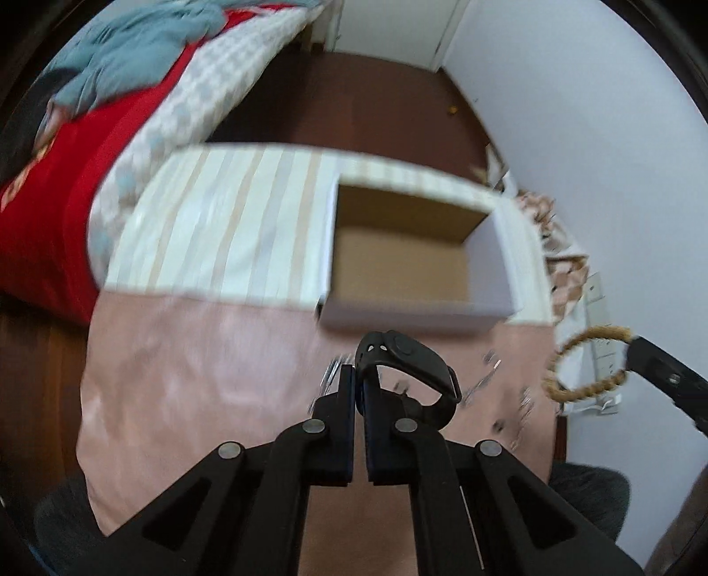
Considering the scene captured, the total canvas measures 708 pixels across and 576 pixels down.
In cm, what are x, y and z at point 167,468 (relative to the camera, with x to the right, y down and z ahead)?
(-17.5, 15.5, 16.8)

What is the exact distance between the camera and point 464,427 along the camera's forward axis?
0.789 feet

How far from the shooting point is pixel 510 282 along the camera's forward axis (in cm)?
22.9

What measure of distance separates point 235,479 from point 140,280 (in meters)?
0.269

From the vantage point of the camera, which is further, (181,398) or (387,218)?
(387,218)

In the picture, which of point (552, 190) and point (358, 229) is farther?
point (552, 190)

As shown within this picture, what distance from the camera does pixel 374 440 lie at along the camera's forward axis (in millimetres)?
77

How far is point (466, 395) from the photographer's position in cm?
25.3

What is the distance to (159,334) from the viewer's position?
0.693 feet

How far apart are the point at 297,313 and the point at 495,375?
223 mm

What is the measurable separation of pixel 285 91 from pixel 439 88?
1.102 m

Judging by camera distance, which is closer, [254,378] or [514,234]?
[254,378]

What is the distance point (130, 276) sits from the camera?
220 millimetres

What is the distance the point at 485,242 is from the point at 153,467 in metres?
0.412

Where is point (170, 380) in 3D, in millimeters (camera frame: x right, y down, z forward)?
(-172, 73, 200)

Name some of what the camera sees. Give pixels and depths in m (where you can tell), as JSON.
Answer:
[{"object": "open white cardboard box", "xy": [400, 261], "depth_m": 0.290}, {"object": "pink-clothed table", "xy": [186, 354], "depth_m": 0.212}, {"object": "black rubber wristband", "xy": [410, 363]}]

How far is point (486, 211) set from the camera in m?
0.260

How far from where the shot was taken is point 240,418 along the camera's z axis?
0.676 feet
